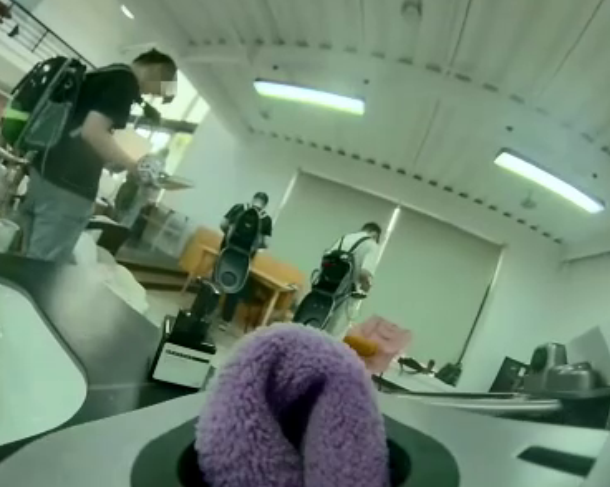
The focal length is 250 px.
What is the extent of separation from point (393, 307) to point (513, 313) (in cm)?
192.8

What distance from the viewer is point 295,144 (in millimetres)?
4256

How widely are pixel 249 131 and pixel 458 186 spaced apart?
11.813 ft

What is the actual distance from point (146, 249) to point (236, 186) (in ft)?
6.077

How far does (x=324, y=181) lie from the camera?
4.221 meters

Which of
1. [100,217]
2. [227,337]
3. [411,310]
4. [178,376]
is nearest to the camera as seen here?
[178,376]

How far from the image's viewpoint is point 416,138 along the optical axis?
9.343 ft

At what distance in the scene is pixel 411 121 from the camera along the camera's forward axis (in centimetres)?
260.0

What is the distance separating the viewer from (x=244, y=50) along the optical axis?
226.9 cm

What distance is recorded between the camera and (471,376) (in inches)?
125.45

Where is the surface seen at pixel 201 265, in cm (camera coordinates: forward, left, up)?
(330.2, 143.6, -30.5)

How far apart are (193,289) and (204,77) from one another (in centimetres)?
303.8

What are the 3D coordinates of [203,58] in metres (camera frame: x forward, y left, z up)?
(2.421, 1.130, 2.165)

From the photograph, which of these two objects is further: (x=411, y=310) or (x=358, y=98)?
(x=411, y=310)

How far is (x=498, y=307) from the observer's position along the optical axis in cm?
332.9

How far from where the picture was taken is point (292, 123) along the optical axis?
3718mm

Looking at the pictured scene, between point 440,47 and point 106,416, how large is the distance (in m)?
2.546

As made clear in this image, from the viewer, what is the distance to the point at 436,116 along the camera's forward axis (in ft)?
7.670

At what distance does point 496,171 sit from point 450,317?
7.227 ft

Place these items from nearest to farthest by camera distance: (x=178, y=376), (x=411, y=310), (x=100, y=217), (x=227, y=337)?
(x=178, y=376) → (x=100, y=217) → (x=227, y=337) → (x=411, y=310)

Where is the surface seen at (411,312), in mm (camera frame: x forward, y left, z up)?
(3668, -1654, -1041)

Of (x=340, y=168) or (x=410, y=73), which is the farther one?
(x=340, y=168)
